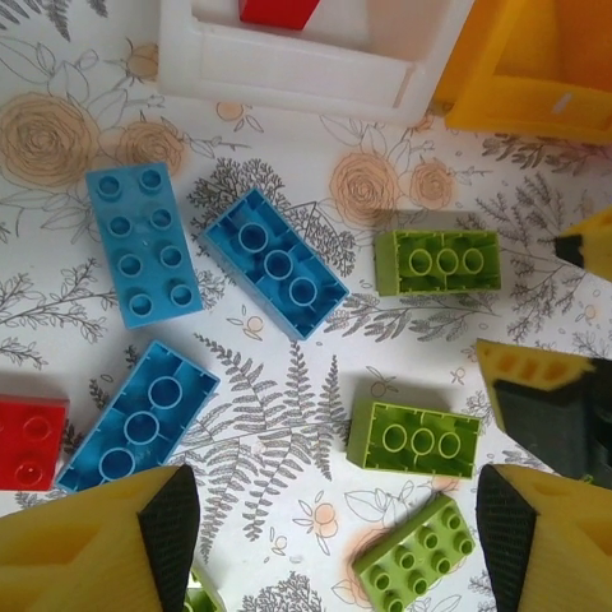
Query: To close the sideways distance to the blue brick at pixel (140, 427), should the arm shift left or right as seen by the wrist camera?
Result: left
Query: If the image were rotated 180 degrees, which side of the blue brick at pixel (140, 427) would the green brick at pixel (393, 439) be on, left or right?
Result: left
